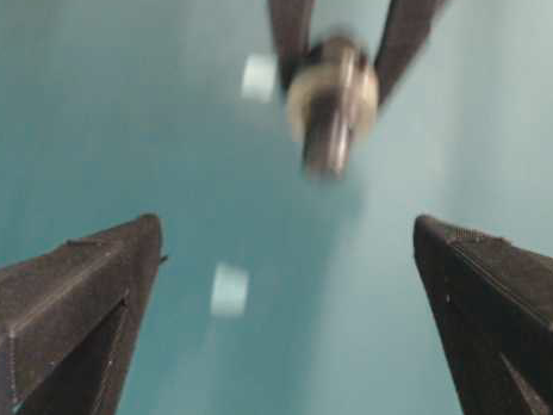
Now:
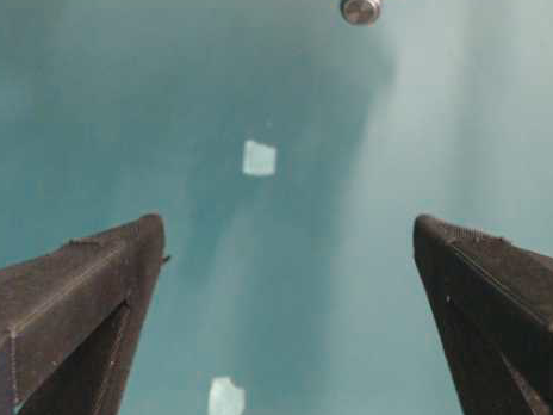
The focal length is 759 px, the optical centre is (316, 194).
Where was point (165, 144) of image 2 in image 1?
hidden
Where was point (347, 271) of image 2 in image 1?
[309, 407]
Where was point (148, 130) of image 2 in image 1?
hidden
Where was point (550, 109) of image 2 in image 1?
[529, 233]
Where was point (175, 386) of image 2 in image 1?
out of view
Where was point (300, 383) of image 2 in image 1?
out of view
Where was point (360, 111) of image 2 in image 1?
[328, 231]
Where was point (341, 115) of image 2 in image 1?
[308, 234]
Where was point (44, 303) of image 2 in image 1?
on the gripper
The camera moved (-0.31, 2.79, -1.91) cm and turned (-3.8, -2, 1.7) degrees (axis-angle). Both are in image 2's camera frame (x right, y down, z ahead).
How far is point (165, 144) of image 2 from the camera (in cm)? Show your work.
Match in image 1: hidden, so can't triangulate
Depth by eye ≈ 29.2 cm
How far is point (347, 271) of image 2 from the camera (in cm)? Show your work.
Match in image 1: (309, 407)
Lens distortion: small
Corrected for the turn = (309, 407) rotated by (3.8, 2, -1.7) degrees = (341, 353)
Disparity in y = 353 - 271 = 82 px
Pixels from centre = 353 - 194 = 159 px
Depth = (focal length * move down - pixels from centre * move ahead) / disparity = (759 * 2.79 - 159 * (-1.91)) / 82 = (2117.61 - (-303.69)) / 82 = 2421.3 / 82 = 29.5 cm
